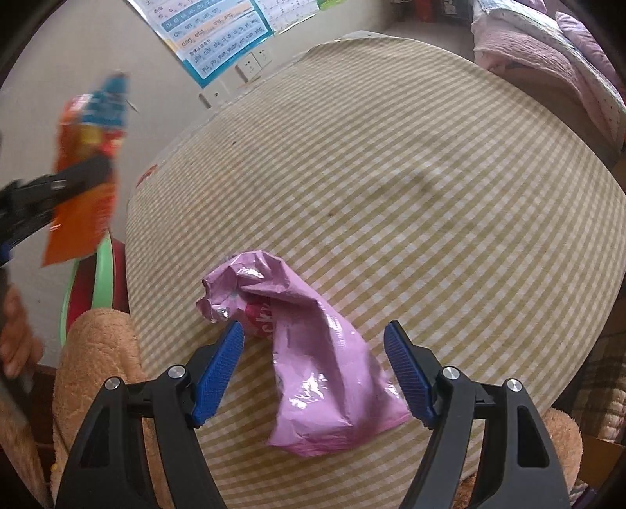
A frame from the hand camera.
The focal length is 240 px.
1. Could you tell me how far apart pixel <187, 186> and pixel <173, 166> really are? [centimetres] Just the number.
7.6
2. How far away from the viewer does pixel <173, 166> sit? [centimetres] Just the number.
28.0
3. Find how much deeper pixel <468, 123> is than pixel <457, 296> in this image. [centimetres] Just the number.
3.3
